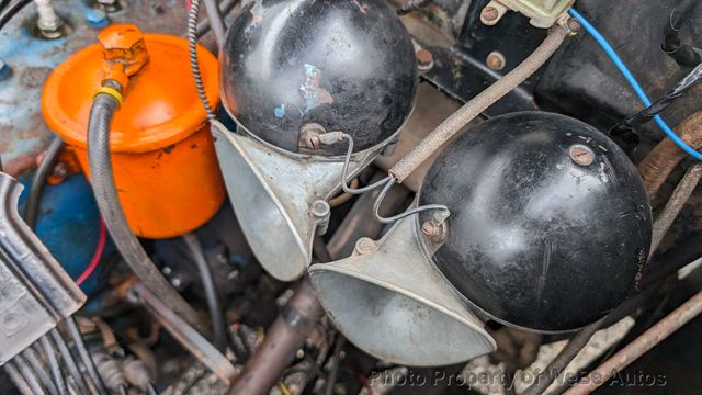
What's the black rubber hose at pixel (116,211)'s width, in centimeters? Leave out the unit.
1.2
What's the 3D distance the black rubber hose at pixel (116,211) to the blue wire at pixel (632,81), in centimeters? Leave out the unit.
29.5
Find the true width of the orange canister at pixel (147,134). Measure in centimeters. Leave out the unit.
9.6
real length of the canister lid at pixel (145,96), in centimeters? Leave out the unit.
10.7
What's the camera depth reading for the canister lid at pixel (145,96), in centimeters? Leave out the unit.
50.8
Length of the straight line joining the orange canister at pixel (147,134) and the canister lid at pixel (145,96), in centimeters? Leave out the unit.
2.5
